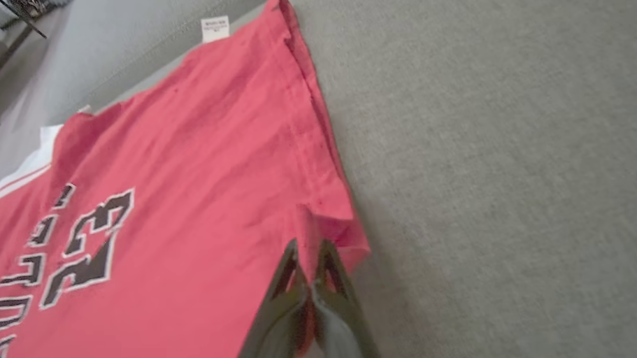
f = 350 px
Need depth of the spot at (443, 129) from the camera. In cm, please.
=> Estimated at 18.9 centimetres.
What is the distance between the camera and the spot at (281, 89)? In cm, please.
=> About 24.6 centimetres from the camera.
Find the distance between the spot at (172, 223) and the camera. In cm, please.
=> The depth is 21.5 centimetres.
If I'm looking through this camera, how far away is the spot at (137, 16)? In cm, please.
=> About 55.1 centimetres from the camera.
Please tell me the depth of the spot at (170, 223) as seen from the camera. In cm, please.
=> Roughly 21.6 centimetres from the viewpoint.
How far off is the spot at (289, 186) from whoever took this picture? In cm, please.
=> Roughly 19.4 centimetres from the viewpoint.
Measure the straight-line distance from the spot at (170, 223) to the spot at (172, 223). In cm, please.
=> Around 0.2 centimetres, point to point.
